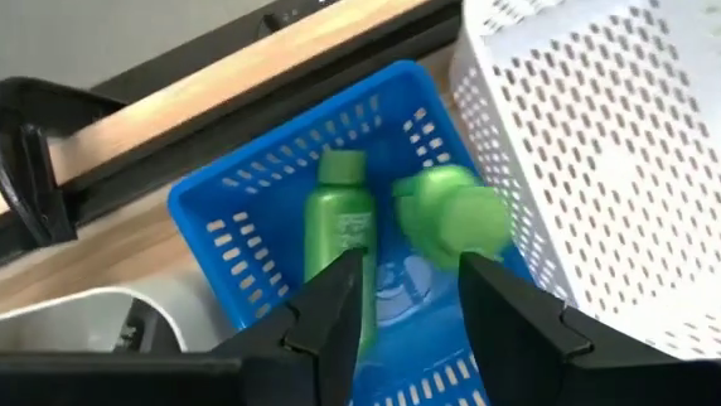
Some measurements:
I'd like the distance from the camera to the blue basket seen at (241, 221). In cm, please. Just the number. Answer: 20.6
Given the spot at pixel (361, 92) and the spot at pixel (667, 260), return the one closer to the camera. Answer: spot at pixel (361, 92)
Which is farther from the spot the photo was taken from, the spot at pixel (143, 221) or the spot at pixel (344, 269)? Answer: spot at pixel (143, 221)
Work out how far the spot at pixel (682, 11) is from the camera's viewpoint. In cm, please. Just the number. Answer: 19.9
Could you estimate how far the spot at pixel (372, 204) is from the camera, in cm? Just the number. Answer: 19.5
what is distance between the blue basket seen at (241, 221) and the spot at pixel (155, 212)
In cm, please. Just the number. Answer: 5.3
